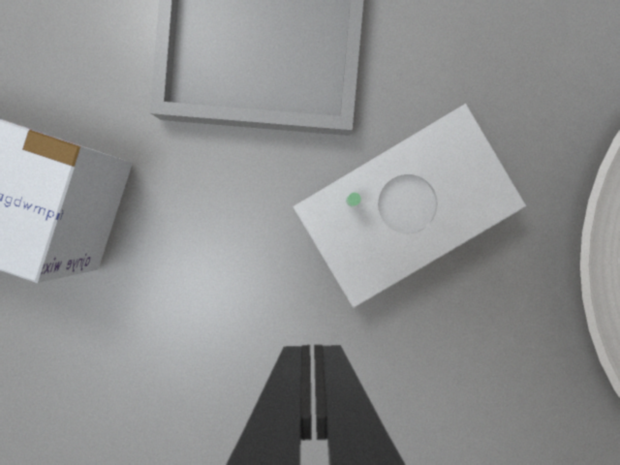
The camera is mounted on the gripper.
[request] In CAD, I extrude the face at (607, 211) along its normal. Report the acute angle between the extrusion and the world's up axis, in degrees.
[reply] 38
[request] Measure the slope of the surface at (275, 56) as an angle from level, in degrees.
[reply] 0
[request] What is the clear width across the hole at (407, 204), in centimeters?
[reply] 2.5
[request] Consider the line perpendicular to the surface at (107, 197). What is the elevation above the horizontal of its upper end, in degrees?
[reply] 0
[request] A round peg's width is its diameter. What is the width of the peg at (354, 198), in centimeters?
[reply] 0.5
